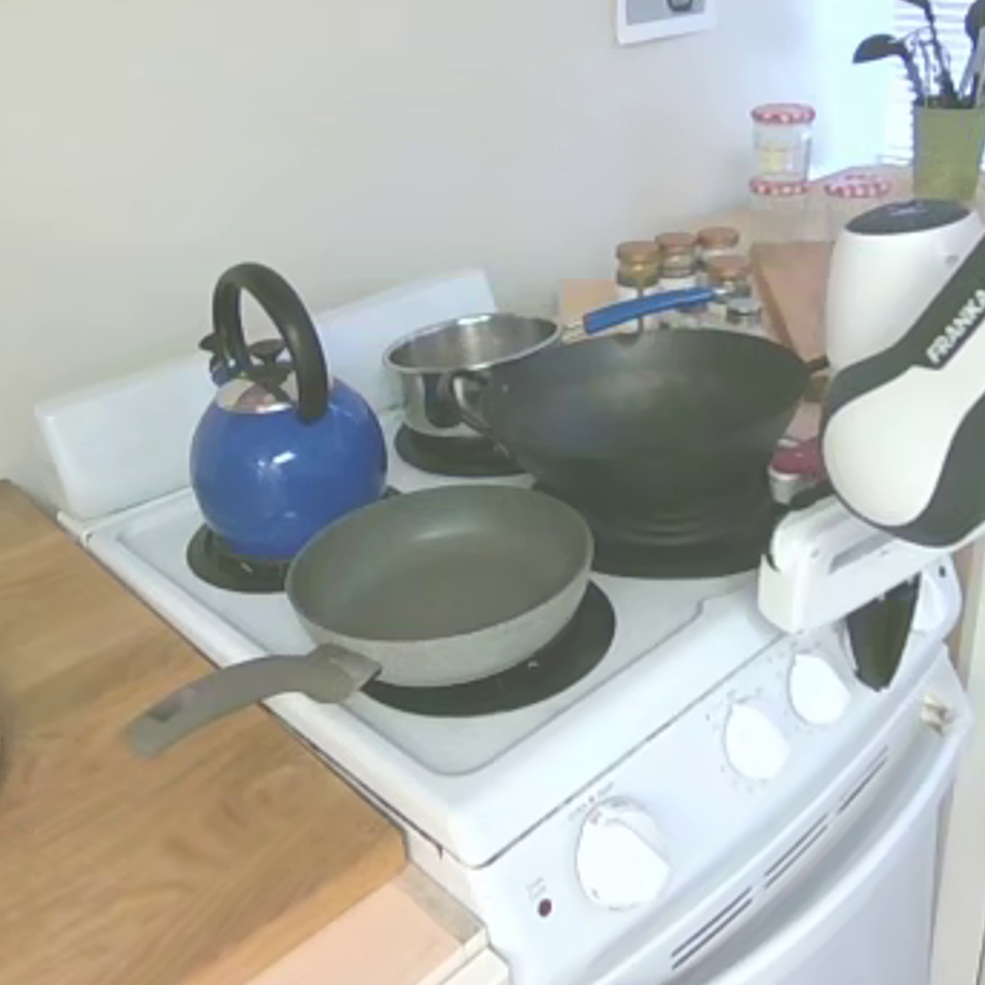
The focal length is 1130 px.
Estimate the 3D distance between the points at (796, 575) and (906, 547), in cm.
9.5
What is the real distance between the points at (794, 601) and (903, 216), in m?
0.237
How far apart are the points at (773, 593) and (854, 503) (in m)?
0.150
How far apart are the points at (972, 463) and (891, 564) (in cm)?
22.9
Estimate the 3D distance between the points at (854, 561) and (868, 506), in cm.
16.0
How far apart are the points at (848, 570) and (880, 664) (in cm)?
11.2
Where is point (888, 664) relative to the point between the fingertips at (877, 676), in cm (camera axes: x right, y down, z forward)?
0.1, -1.3, -1.9
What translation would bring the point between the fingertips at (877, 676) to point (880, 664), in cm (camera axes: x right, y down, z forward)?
-0.6, -1.5, -2.5
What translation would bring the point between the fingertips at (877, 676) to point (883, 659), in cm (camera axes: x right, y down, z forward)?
-0.5, -1.9, -2.5
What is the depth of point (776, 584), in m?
0.690
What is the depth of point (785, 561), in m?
0.680
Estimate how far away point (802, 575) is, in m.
0.677
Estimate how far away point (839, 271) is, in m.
0.641
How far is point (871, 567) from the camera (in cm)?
71.0
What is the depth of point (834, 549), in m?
0.685
